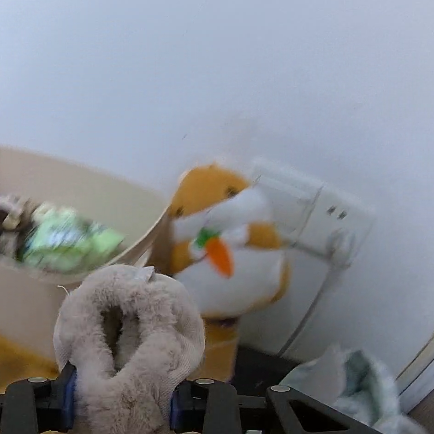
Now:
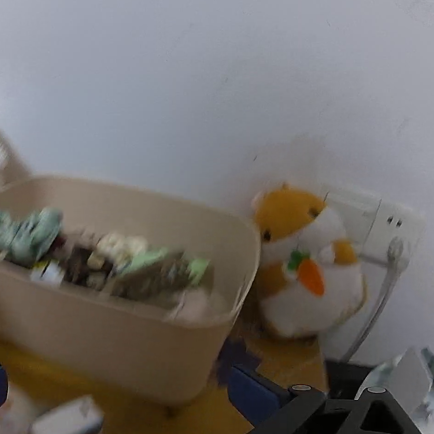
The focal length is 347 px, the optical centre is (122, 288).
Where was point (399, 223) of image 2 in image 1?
[343, 215]
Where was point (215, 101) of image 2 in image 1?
[147, 80]
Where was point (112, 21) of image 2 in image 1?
[59, 5]
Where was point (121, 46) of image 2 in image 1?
[65, 28]
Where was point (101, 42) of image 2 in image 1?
[48, 24]
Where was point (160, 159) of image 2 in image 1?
[94, 134]
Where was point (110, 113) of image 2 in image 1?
[52, 90]
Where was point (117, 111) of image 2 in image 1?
[58, 88]
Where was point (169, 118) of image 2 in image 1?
[103, 96]
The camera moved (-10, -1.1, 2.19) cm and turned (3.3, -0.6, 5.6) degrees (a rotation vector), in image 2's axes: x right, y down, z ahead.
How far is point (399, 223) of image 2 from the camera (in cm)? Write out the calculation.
Match in image 1: (343, 215)
Lens distortion: too large to triangulate
Depth ≈ 35.3 cm
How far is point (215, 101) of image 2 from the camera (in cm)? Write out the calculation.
Match in image 1: (147, 80)
Lens distortion: too large to triangulate
Depth ≈ 35.8 cm
